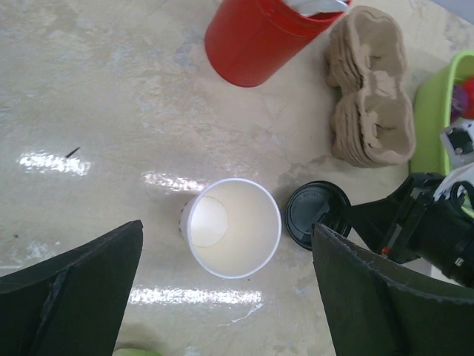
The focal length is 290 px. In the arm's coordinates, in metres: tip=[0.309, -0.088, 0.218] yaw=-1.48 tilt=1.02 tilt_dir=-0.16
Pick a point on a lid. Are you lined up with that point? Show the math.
Lid: at (318, 202)
Going straight down, the gripper lands at: (165, 222)
Offset right in the picture ≈ 0.202 m
Offset up in the picture ≈ 0.029 m
Picture right, in the arm's axes = (cos(yaw), sin(yaw)) = (cos(-1.48), sin(-1.48)) = (0.091, -0.996)
Picture up, in the arm's axes = (-sin(yaw), cos(yaw)) = (0.996, 0.091)
Move = offset right × picture right + offset up × picture up = 0.202 × (0.091, -0.996) + 0.029 × (0.996, 0.091) = (0.047, -0.199) m
Goal = tip + move = (0.309, -0.088) + (0.047, -0.199) = (0.356, -0.287) m
Distance to move = √(0.047² + (-0.199)²) = 0.204 m
Lined up (within 0.02 m)? 0.204 ≥ 0.02, so no
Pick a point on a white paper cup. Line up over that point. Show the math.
White paper cup: at (231, 222)
Going straight down, the gripper lands at: (165, 222)
Offset right in the picture ≈ 0.081 m
Offset up in the picture ≈ 0.000 m
Picture right, in the arm's axes = (cos(yaw), sin(yaw)) = (cos(-1.48), sin(-1.48)) = (0.091, -0.996)
Picture up, in the arm's axes = (-sin(yaw), cos(yaw)) = (0.996, 0.091)
Move = offset right × picture right + offset up × picture up = 0.081 × (0.091, -0.996) + 0.000 × (0.996, 0.091) = (0.007, -0.081) m
Goal = tip + move = (0.309, -0.088) + (0.007, -0.081) = (0.316, -0.169) m
Distance to move = √(0.007² + (-0.081)²) = 0.081 m
Lined up before the move (within 0.02 m)? 0.081 ≥ 0.02, so no
